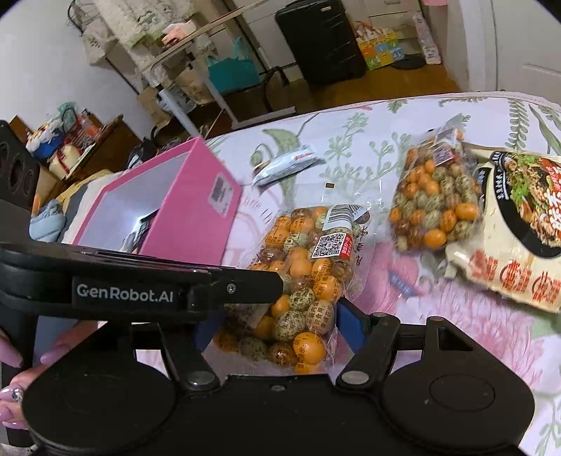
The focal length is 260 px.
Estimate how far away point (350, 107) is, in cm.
41.4
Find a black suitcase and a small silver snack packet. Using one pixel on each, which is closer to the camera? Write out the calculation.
Black suitcase: at (319, 39), depth ≈ 106.2 cm
Small silver snack packet: at (286, 165), depth ≈ 33.7 cm
Depths: 33.7 < 106.2
Answer: small silver snack packet
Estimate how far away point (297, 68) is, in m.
1.41
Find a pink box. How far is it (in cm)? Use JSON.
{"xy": [182, 210], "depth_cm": 27.4}
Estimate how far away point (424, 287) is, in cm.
20.1
